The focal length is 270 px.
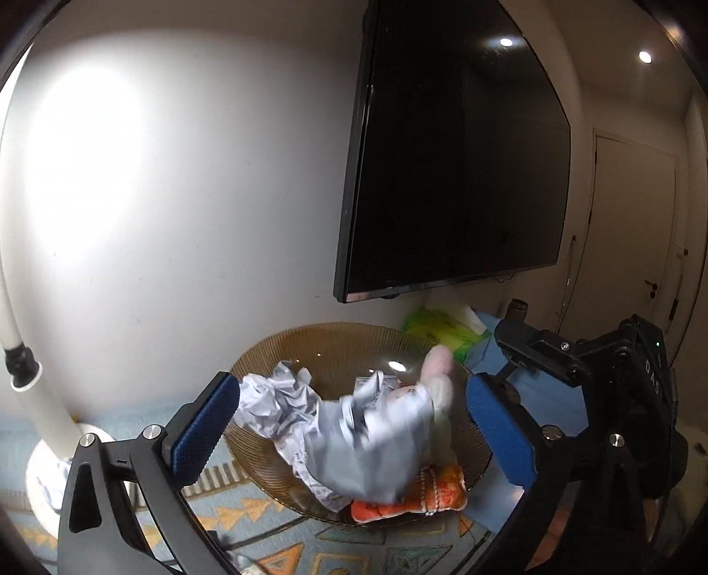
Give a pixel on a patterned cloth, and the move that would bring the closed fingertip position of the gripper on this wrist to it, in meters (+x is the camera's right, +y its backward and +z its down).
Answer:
(283, 522), offset (-0.062, -0.058, 0.180)

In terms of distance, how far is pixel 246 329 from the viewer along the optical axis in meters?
0.34

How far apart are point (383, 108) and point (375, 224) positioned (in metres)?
0.12

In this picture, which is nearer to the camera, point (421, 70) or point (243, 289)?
point (421, 70)

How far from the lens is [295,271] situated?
0.36 metres

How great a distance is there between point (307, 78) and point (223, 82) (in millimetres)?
105

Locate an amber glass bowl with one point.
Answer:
[336,350]

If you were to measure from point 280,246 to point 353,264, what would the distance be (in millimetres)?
114

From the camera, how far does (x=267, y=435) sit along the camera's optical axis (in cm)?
22.9

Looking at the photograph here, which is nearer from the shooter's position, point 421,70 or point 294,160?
point 421,70

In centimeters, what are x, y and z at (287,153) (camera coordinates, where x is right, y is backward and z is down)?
(-7.2, -28.7, -16.7)

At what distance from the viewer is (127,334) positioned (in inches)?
9.38

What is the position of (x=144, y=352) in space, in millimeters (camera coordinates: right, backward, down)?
(-245, -256, 67)

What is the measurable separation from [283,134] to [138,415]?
396 mm

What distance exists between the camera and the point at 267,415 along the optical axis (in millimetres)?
231

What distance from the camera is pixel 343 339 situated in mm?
400

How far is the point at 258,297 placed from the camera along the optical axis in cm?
33.4

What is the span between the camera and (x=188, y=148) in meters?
0.22
